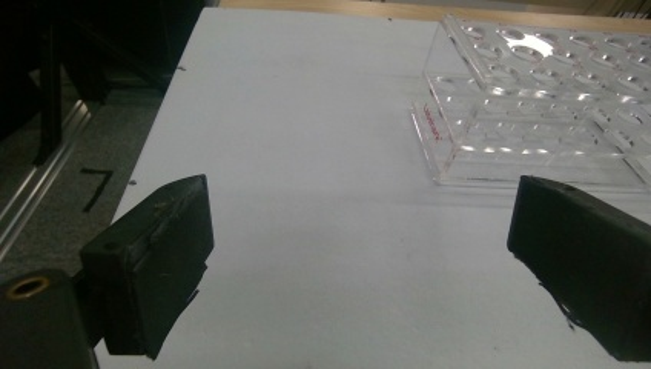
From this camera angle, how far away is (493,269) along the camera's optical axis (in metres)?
0.17

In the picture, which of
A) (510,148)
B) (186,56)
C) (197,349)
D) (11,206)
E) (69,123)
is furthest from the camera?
(69,123)

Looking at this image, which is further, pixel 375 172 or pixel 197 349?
pixel 375 172

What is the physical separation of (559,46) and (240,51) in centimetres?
24.1

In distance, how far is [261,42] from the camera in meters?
0.31

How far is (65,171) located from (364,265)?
1216mm

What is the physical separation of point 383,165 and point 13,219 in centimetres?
114.5

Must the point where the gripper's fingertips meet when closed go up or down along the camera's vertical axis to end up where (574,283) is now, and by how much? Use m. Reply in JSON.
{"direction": "down", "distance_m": 0.021}

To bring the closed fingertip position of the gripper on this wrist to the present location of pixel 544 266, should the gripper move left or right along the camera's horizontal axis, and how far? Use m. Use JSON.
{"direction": "right", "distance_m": 0.047}

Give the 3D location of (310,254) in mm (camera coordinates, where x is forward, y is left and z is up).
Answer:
(171, 7, -36)

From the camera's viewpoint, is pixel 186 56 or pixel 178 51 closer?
pixel 186 56

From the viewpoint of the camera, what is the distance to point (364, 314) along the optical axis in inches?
6.01

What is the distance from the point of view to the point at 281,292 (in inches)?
6.14

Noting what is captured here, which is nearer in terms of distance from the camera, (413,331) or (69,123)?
(413,331)

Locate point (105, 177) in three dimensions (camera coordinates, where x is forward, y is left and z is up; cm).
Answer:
(104.6, 69.5, 2.3)

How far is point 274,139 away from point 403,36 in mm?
208

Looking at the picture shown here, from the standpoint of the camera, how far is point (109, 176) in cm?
105.0

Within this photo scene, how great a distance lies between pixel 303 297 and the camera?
6.12 inches

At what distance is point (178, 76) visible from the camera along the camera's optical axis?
26.4cm

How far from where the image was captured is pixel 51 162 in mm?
1061

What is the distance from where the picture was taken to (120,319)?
60 millimetres

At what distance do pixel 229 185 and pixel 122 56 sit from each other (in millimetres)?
1263

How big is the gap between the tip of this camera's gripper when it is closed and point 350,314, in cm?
7.0

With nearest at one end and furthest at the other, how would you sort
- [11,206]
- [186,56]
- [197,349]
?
1. [197,349]
2. [186,56]
3. [11,206]

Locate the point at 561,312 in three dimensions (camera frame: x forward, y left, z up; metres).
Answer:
(0.162, -0.116, -0.063)

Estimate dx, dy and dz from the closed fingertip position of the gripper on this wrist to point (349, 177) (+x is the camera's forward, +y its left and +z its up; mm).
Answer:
(97, -5, 6)

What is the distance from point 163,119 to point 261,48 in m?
0.12
